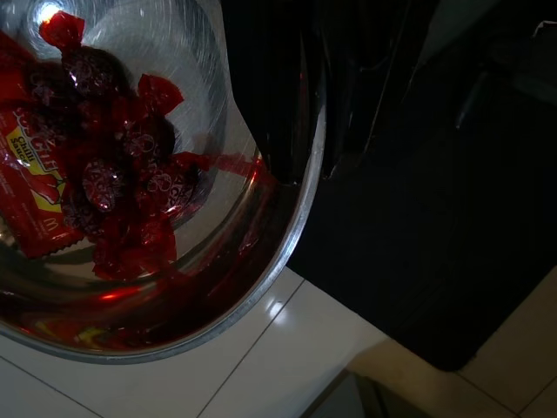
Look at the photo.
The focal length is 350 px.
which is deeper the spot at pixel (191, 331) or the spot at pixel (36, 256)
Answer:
the spot at pixel (36, 256)
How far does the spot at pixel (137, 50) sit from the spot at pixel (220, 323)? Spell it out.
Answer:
eleven centimetres
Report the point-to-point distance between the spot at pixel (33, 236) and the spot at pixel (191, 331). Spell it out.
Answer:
nine centimetres
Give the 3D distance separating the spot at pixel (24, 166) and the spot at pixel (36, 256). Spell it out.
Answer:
four centimetres
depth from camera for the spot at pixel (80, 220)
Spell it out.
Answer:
sixteen centimetres
